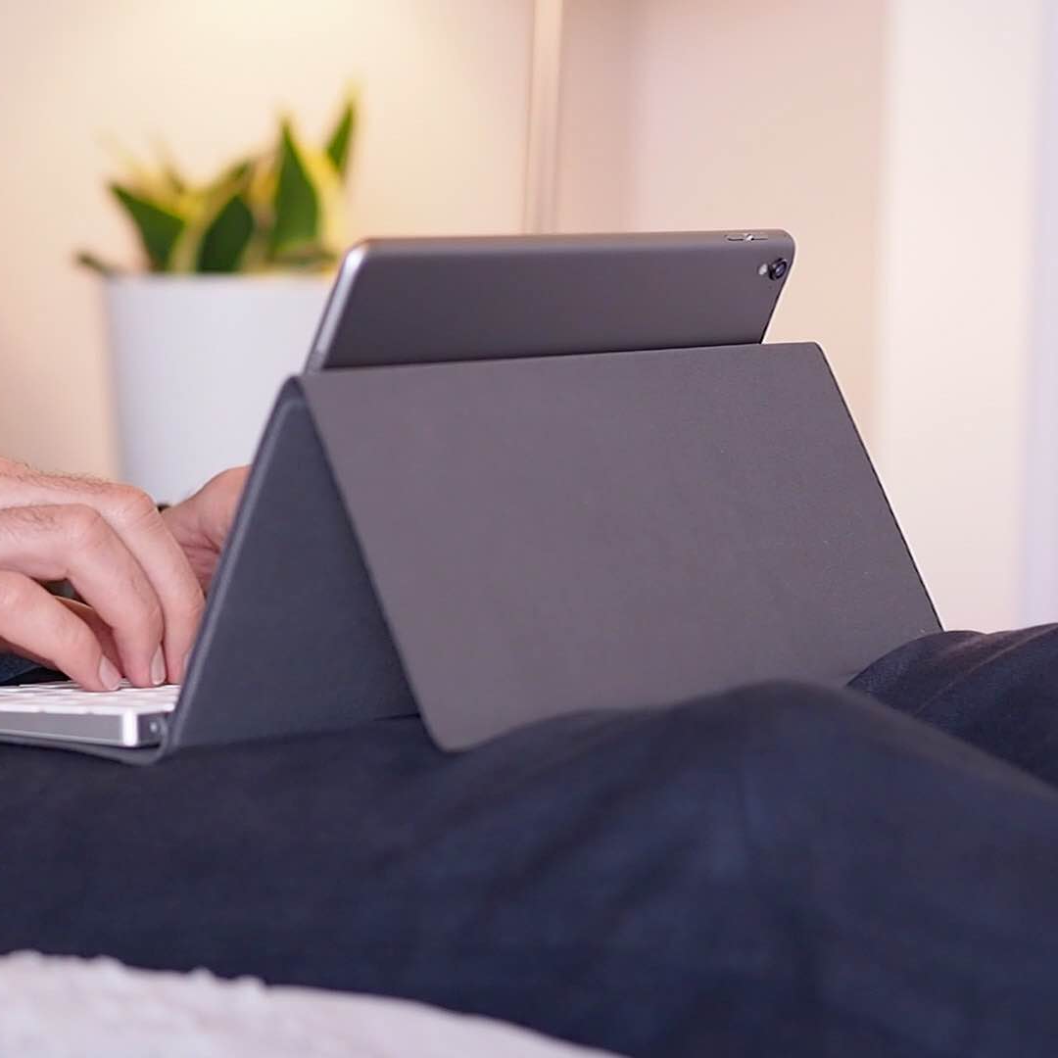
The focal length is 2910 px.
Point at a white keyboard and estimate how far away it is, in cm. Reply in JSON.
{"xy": [34, 712], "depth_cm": 114.2}
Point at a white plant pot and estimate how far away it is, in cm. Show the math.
Location: (202, 367)
Edge pixels: (124, 479), (267, 275)
Span in pixels = √((267 − 124)² + (479 − 275)²) = 249 px
Actual span ≈ 18.8 cm
Depth = focal length × actual span / span in pixels = 2910 × 18.8 / 249 = 219.7 cm
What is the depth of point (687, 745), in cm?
96.7
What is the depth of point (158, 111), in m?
2.574
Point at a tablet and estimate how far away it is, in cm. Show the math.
Location: (550, 298)
Edge pixels: (323, 312), (791, 271)
Span in pixels = √((791 − 323)² + (312 − 271)²) = 470 px
Actual span ≈ 18.3 cm
Depth = focal length × actual span / span in pixels = 2910 × 18.3 / 470 = 113.3 cm
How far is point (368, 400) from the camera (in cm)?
106.8
